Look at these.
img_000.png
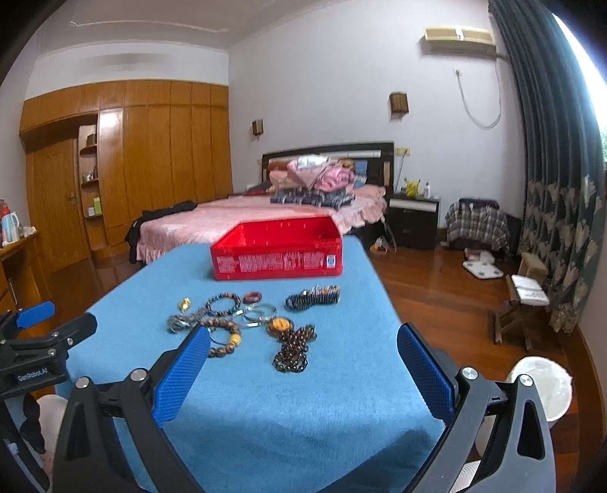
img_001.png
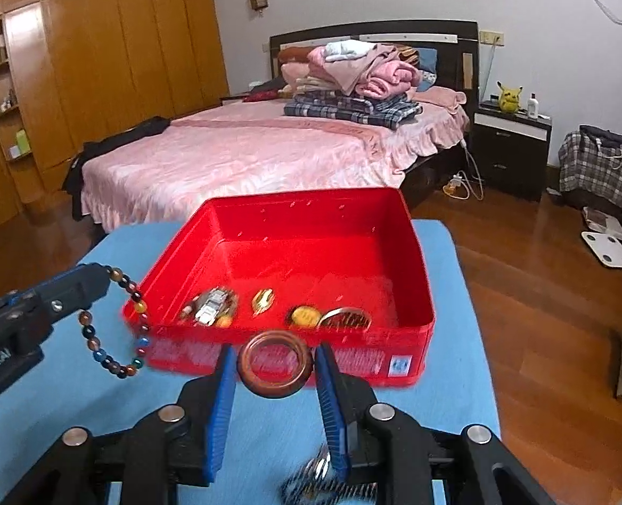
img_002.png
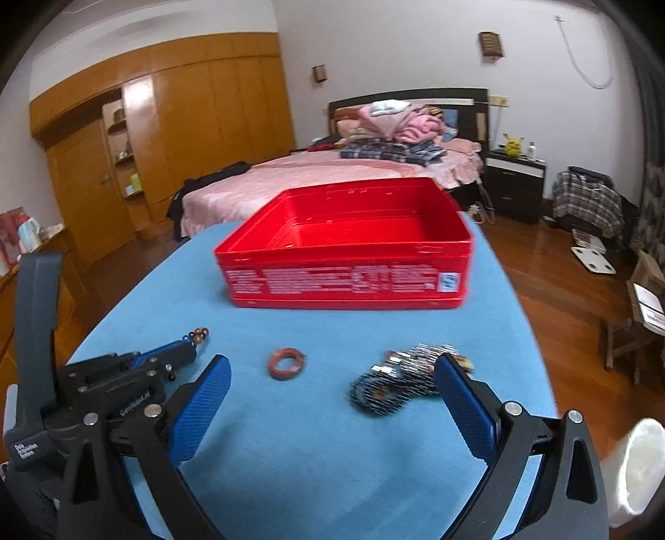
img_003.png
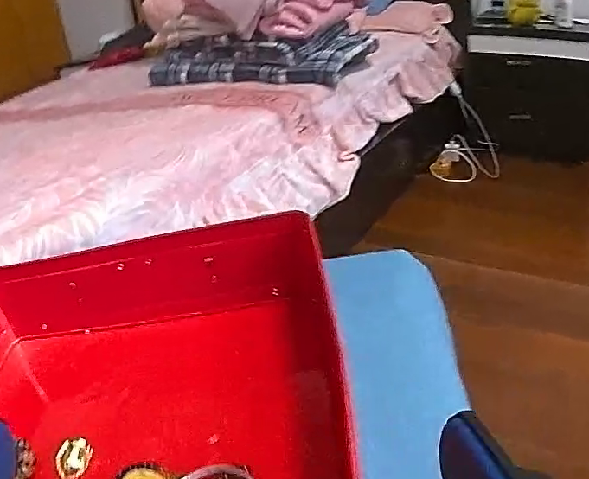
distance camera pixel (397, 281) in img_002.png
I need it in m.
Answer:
0.206 metres
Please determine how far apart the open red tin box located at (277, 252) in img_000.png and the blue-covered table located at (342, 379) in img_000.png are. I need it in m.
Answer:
0.247 metres
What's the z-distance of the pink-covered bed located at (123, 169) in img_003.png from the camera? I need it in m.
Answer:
0.851 metres
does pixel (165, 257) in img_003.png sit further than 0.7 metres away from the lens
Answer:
No
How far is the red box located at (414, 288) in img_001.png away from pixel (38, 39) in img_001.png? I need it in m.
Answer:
3.365 metres
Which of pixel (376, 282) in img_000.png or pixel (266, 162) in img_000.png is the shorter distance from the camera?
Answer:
Pixel (376, 282) in img_000.png
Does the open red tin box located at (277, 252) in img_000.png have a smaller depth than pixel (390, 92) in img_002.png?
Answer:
Yes
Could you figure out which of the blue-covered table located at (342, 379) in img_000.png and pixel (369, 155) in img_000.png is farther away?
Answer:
Pixel (369, 155) in img_000.png
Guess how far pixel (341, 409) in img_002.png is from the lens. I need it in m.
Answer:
0.154 metres
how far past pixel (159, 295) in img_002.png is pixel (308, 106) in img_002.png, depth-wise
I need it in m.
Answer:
2.536 metres
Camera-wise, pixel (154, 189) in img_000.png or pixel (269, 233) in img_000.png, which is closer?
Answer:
Pixel (269, 233) in img_000.png
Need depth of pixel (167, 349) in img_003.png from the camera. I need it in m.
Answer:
0.339 metres
